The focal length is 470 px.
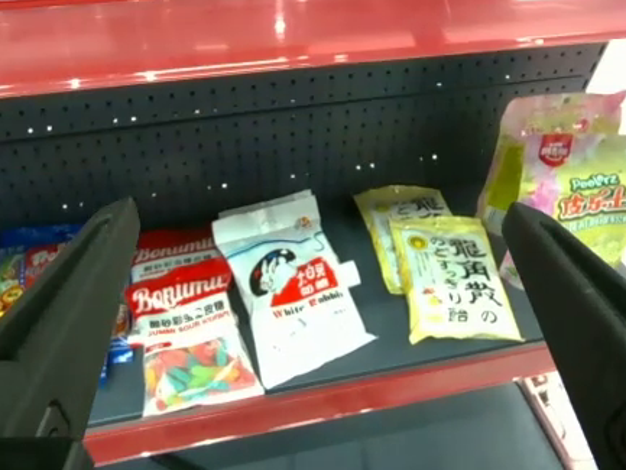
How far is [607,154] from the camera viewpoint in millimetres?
538

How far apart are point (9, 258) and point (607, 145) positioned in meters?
0.725

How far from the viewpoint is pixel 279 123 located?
0.628 meters

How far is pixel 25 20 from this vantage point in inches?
7.78

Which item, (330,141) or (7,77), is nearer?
(7,77)

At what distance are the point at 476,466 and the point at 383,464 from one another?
16.7 centimetres

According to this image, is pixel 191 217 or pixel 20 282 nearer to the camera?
pixel 20 282

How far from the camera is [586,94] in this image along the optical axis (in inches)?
23.41

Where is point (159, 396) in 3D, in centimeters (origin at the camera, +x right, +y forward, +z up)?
(-16.4, 49.5, -17.3)

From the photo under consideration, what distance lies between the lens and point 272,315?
1.784ft

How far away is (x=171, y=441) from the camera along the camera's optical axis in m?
0.502

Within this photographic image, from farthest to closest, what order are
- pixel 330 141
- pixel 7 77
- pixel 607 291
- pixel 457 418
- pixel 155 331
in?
pixel 457 418 > pixel 330 141 > pixel 155 331 > pixel 7 77 > pixel 607 291

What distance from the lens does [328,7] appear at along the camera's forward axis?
0.223 metres

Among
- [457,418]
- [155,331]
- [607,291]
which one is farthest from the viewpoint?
[457,418]

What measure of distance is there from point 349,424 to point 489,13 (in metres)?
0.794

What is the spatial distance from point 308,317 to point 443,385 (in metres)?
0.177

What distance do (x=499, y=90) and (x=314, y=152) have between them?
0.901 ft

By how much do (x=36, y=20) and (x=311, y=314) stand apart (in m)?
0.417

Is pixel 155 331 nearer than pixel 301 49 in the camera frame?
No

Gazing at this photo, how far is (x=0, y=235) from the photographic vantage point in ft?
2.000

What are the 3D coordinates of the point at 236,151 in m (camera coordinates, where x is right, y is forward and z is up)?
(-0.105, 0.638, 0.113)

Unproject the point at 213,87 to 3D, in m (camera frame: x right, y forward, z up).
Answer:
(-0.122, 0.569, 0.178)

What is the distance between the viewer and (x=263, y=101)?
60.2cm
